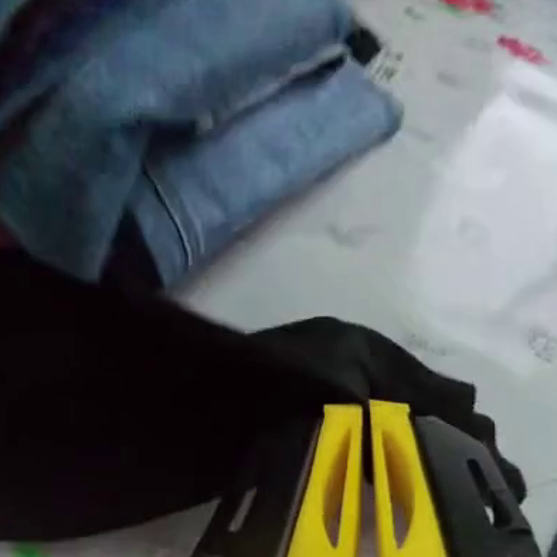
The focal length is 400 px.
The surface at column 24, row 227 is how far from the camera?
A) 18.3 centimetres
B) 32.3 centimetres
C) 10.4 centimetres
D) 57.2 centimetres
A
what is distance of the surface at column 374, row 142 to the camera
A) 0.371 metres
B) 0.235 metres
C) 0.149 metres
A
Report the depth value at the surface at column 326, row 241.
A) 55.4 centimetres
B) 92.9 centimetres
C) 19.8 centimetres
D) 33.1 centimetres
D
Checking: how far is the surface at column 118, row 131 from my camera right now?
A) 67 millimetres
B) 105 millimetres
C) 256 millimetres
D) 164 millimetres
D
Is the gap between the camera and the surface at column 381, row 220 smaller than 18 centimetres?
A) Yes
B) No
B
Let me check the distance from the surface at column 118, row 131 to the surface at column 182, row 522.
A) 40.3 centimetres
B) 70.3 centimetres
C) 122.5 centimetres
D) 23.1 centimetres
D
